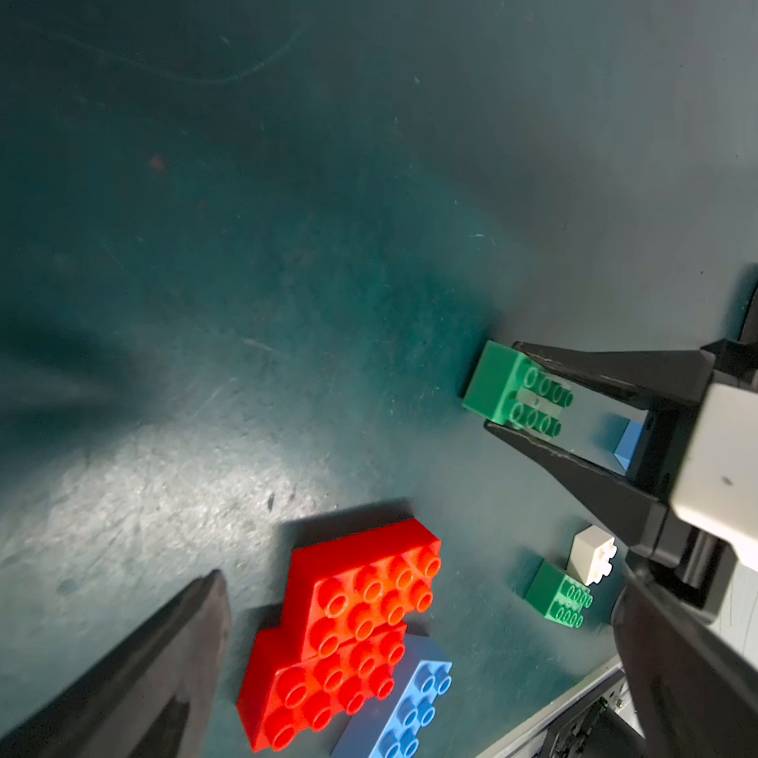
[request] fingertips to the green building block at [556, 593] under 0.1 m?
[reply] No
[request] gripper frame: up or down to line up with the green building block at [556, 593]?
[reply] Down
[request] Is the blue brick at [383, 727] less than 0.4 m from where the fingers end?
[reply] Yes
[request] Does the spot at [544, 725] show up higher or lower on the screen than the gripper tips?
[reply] Lower
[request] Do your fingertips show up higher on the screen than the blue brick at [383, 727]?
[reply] Yes
